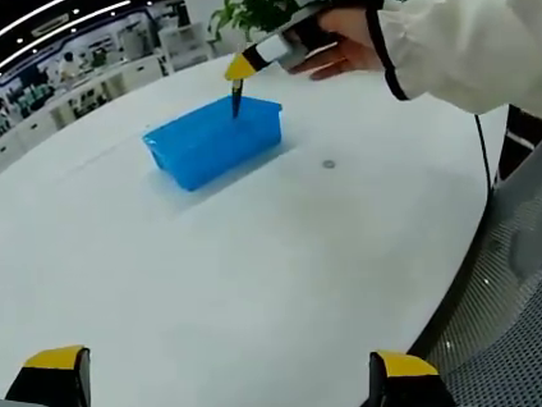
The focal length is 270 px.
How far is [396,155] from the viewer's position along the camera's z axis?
1.044 ft

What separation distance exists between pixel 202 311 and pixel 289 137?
27.3 cm

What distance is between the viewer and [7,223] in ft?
1.123

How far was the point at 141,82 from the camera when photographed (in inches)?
85.77

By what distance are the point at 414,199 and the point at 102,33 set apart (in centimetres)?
537.4

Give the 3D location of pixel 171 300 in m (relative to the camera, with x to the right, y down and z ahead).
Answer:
(-0.080, 0.079, 0.200)

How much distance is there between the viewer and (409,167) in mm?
297

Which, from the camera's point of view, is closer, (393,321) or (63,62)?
(393,321)

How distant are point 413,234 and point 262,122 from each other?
0.746 feet

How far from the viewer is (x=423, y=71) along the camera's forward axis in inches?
7.24

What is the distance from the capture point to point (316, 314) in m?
0.180

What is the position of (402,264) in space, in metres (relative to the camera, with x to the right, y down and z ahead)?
(0.110, 0.048, 0.201)

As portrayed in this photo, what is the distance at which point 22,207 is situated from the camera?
1.221 ft

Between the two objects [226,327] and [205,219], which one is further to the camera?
[205,219]

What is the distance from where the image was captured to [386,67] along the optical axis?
202mm

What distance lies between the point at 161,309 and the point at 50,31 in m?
5.579

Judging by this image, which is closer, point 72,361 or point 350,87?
point 72,361
